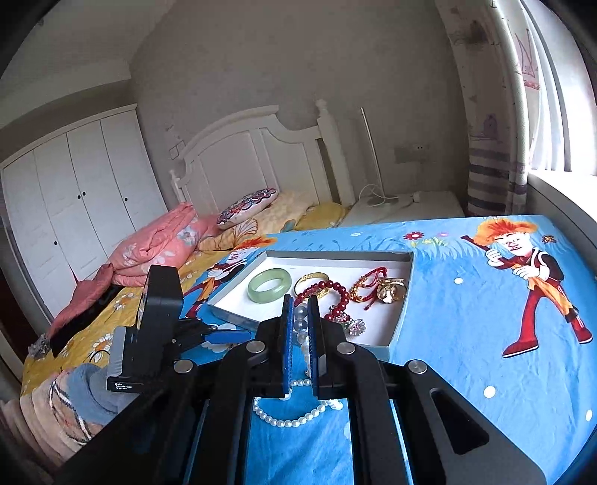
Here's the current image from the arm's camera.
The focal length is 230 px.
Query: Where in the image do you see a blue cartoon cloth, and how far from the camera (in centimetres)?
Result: 466,298, 23.0 centimeters
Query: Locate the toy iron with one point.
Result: I can't spot any toy iron.
